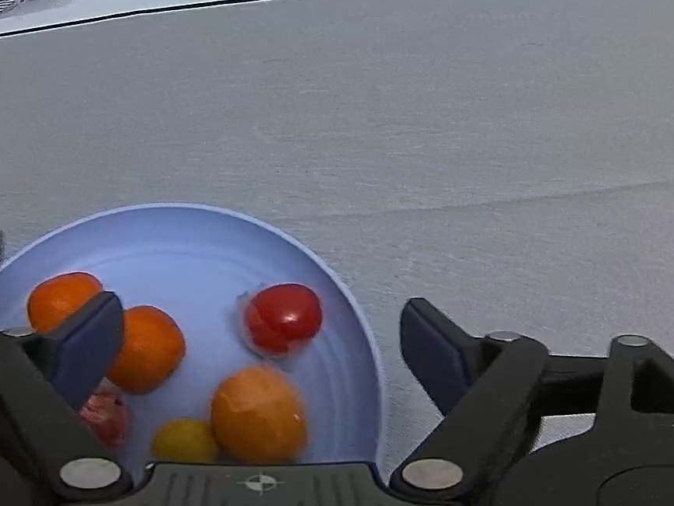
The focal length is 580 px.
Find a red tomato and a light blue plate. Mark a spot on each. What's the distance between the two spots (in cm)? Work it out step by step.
Red tomato: pixel (284, 315), depth ≈ 22.6 cm
Light blue plate: pixel (175, 238), depth ≈ 27.3 cm
Gap across the image ≈ 5.6 cm
Depth gap = 27.3 - 22.6 = 4.7 cm
Total distance = √(gap across the image² + depth gap²) = √(5.6² + 4.7²) = 7.3 cm
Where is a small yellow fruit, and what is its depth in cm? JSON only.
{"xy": [183, 440], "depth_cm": 19.9}
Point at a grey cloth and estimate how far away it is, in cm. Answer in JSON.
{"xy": [423, 113], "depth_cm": 33.0}
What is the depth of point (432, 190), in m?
0.292
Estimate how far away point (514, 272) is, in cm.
25.2
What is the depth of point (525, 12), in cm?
38.6
